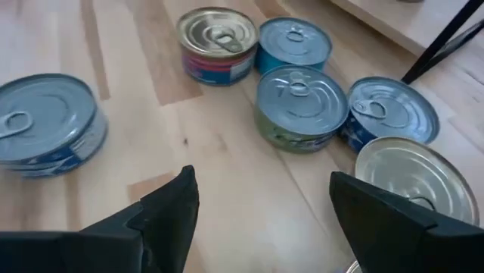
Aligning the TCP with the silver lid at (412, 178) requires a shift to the right.
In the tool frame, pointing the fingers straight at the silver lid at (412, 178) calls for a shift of 11.1 cm right and 3.4 cm down.
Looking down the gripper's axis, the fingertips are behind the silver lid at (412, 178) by 6.0 cm.
